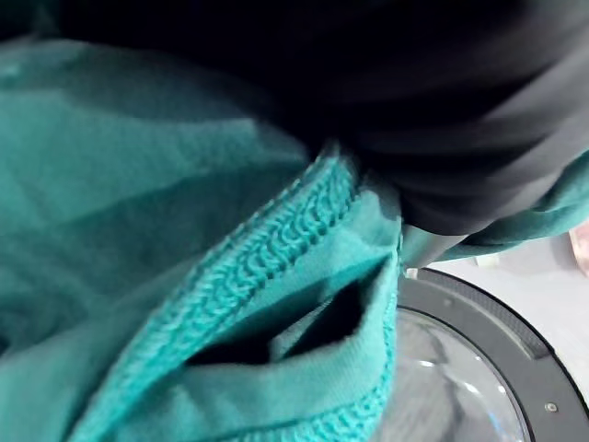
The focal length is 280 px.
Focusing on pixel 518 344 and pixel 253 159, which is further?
pixel 518 344

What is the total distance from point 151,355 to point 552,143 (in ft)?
0.34

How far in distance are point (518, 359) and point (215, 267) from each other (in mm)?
401

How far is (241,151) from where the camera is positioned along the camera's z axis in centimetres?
7.2

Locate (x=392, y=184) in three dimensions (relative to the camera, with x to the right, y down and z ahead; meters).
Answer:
(0.024, -0.012, 0.073)

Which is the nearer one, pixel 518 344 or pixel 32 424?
pixel 32 424

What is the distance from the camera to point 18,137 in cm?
7.4

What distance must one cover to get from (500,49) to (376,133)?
0.03 meters

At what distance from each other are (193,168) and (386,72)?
0.05 m

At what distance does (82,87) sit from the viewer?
0.237 feet

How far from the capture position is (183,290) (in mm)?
67

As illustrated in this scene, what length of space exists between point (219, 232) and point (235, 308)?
0.067 ft

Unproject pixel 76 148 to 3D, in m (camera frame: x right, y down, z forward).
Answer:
(-0.059, -0.021, 0.073)

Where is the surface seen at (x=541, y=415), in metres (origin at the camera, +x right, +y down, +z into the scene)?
(0.255, 0.198, 0.292)

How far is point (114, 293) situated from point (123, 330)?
0.01 meters

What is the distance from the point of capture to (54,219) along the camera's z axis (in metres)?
0.09

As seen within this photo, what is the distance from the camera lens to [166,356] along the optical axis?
6.5 centimetres

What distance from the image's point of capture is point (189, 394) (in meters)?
0.07

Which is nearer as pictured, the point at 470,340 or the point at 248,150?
the point at 248,150

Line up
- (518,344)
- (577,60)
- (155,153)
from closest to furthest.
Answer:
1. (577,60)
2. (155,153)
3. (518,344)

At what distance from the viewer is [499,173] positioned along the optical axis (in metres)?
0.06

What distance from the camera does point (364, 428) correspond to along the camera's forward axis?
67 millimetres

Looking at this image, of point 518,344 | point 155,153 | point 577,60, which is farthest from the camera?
point 518,344
